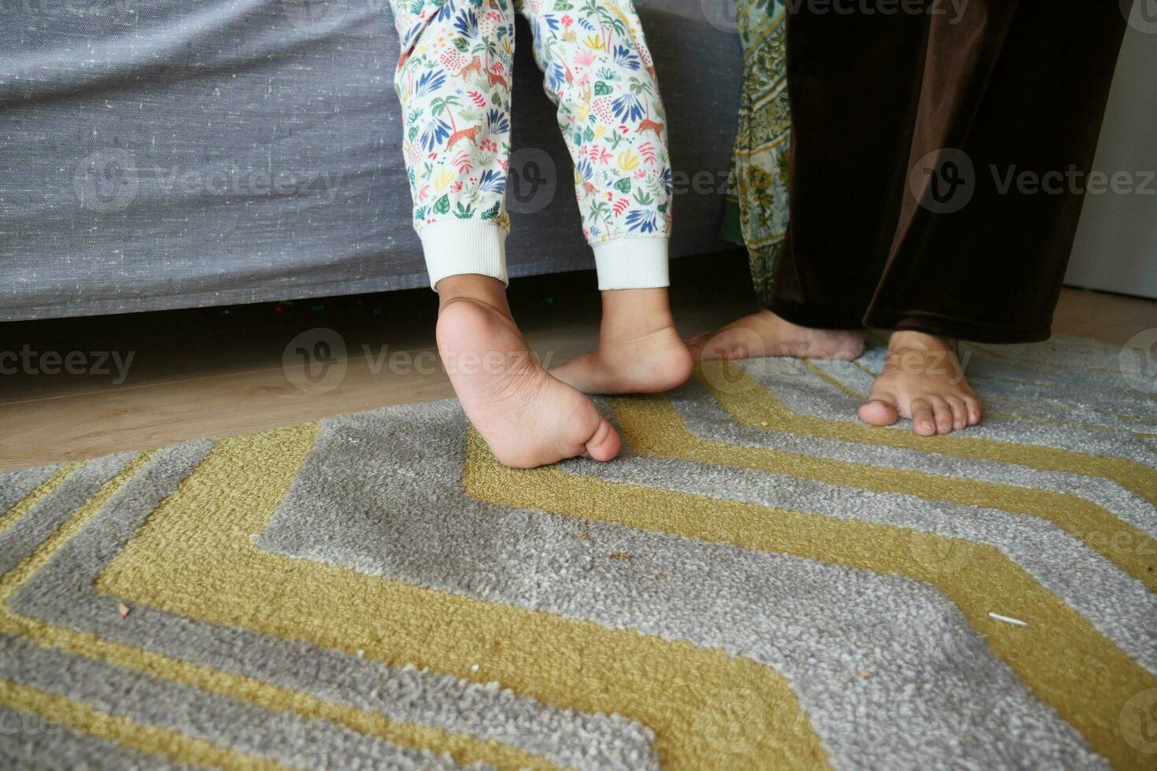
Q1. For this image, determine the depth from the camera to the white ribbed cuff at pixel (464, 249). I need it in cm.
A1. 66.1 cm

